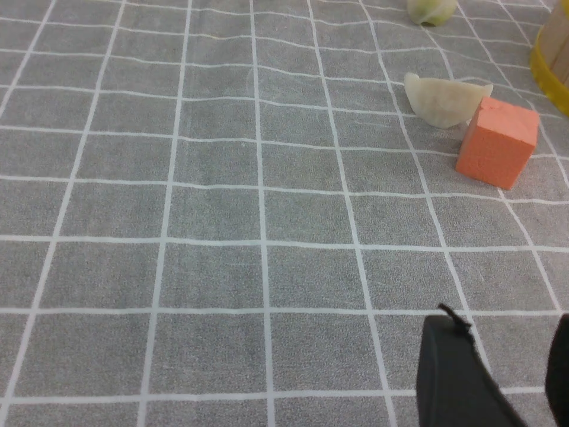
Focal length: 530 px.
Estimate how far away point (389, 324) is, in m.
0.24
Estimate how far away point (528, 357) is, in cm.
24.1
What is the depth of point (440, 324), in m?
0.11
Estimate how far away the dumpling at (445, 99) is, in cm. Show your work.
Real size: about 3.3 cm
Endpoints: (441, 128), (448, 79)
Size in the image = sqrt((448 - 441)^2 + (128 - 79)^2) = 49 px
Depth = focal length * real size / size in the image = 530 * 3.3 / 49 = 35.7 cm
